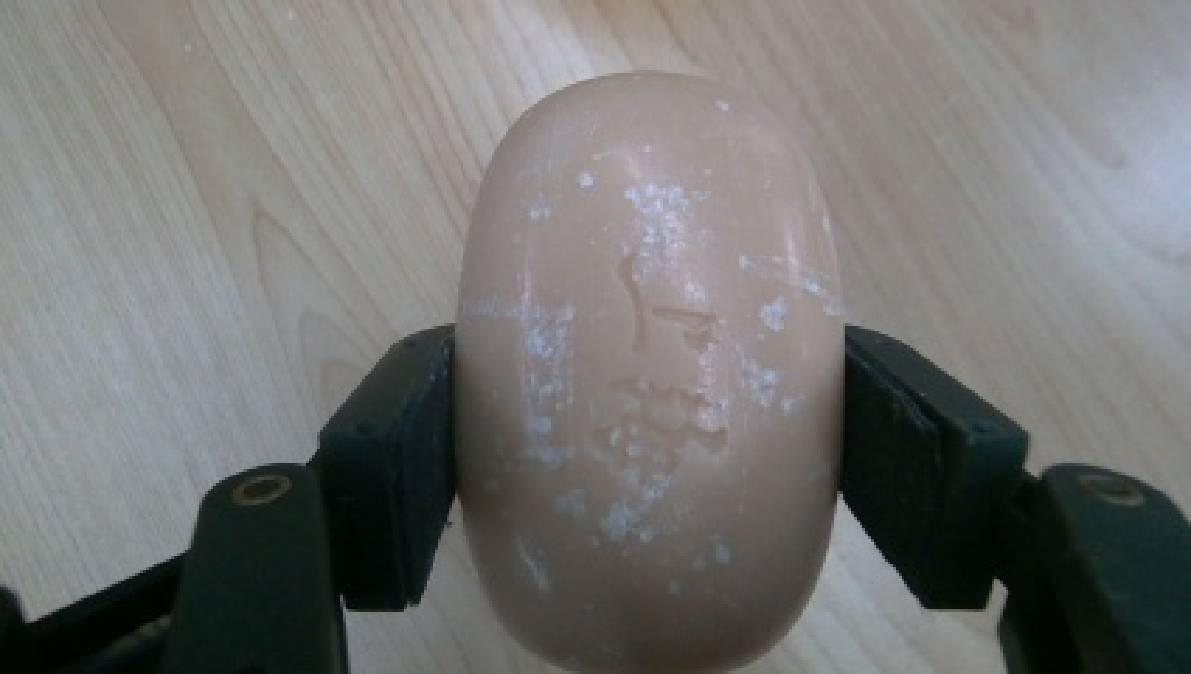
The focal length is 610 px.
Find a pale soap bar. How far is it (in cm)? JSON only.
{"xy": [650, 329], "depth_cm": 7.0}
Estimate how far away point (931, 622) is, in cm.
16.0
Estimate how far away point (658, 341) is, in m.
0.069
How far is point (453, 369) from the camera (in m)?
0.080
